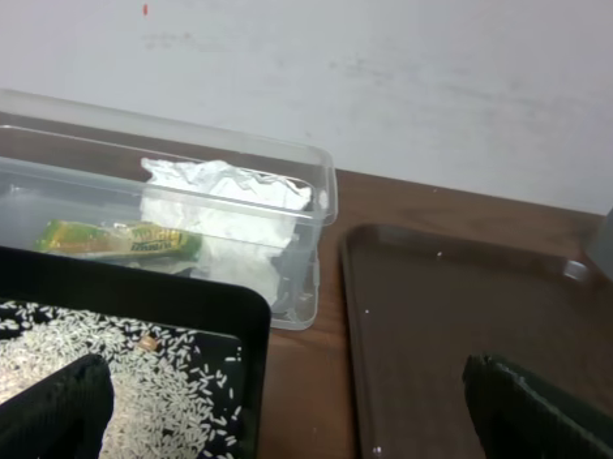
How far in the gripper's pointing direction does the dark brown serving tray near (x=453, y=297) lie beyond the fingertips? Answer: about 260 millimetres
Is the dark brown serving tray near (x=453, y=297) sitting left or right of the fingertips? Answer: right
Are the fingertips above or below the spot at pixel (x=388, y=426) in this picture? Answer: above
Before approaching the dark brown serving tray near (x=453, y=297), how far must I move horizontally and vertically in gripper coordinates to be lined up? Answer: 158 millimetres right / 167 millimetres down
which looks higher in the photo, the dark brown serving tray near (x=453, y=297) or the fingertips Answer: the dark brown serving tray near (x=453, y=297)
